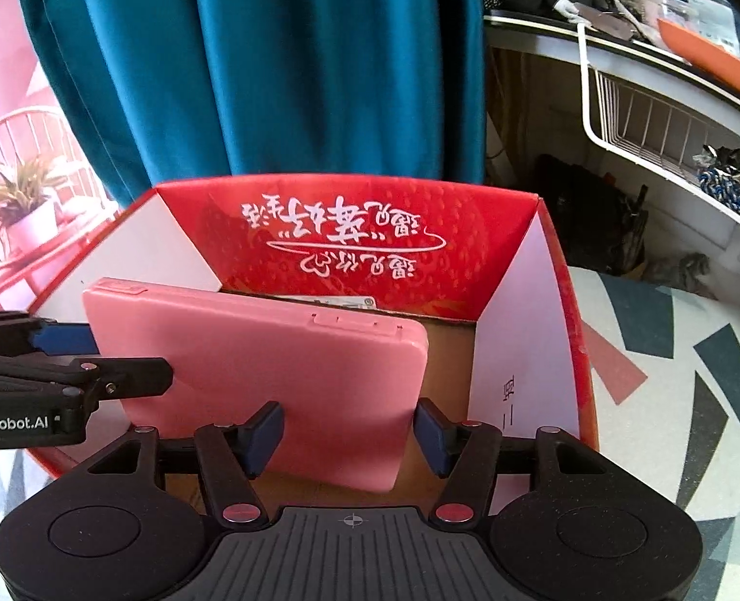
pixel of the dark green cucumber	no dark green cucumber visible
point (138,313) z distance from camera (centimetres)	13
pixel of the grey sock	not in the image
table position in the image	(657,381)
